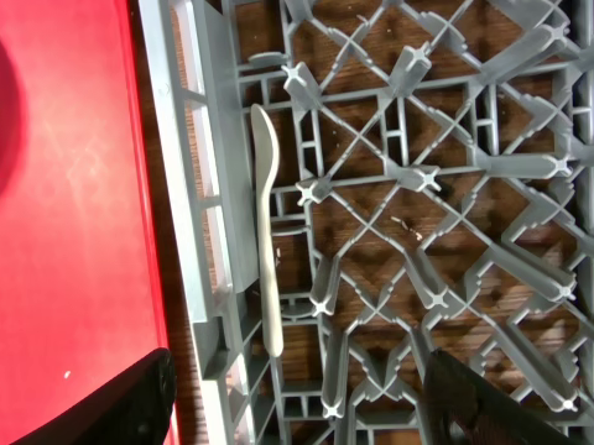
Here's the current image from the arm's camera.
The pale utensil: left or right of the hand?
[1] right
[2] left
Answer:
[2]
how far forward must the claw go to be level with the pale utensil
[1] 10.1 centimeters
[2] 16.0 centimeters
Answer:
[2]
